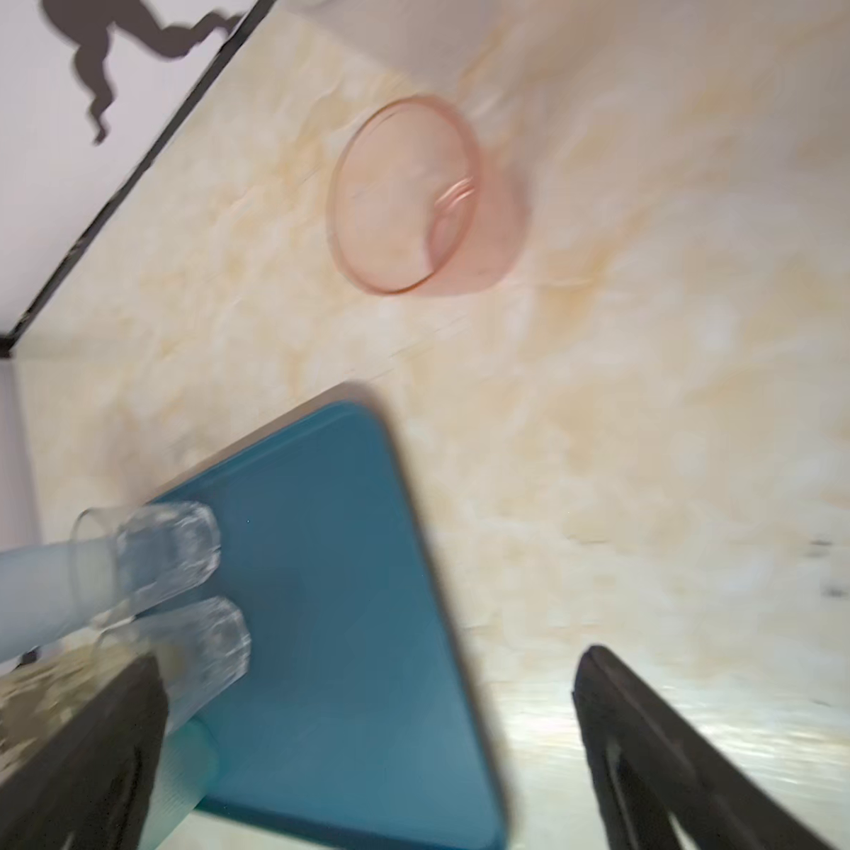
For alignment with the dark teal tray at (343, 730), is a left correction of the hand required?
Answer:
yep
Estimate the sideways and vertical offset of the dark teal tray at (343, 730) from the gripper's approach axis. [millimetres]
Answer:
left by 16; down by 251
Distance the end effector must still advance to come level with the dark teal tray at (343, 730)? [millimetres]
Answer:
139
